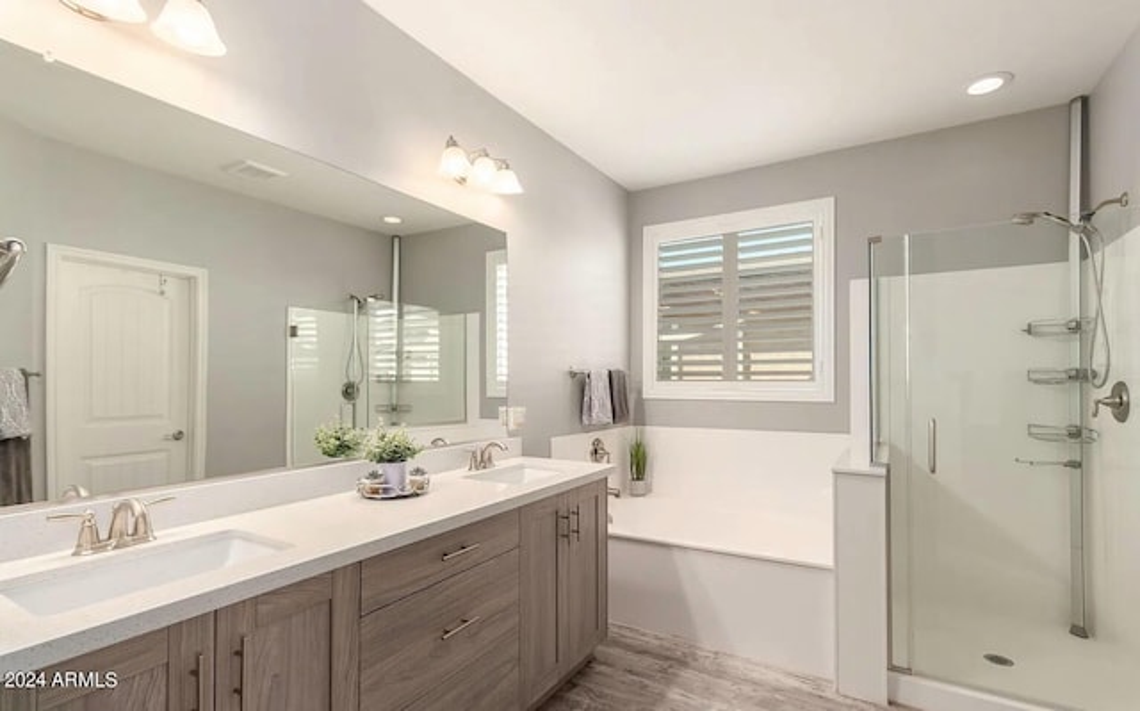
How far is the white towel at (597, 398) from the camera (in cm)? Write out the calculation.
Endpoints: (595, 369), (597, 425)
True size ≈ 33.7 cm
Size in the image = √((597 - 595)² + (425 - 369)²) = 56 px
Focal length ≈ 560 px
Depth = focal length × true size / size in the image = 560 × 33.7 / 56 = 337.0 cm
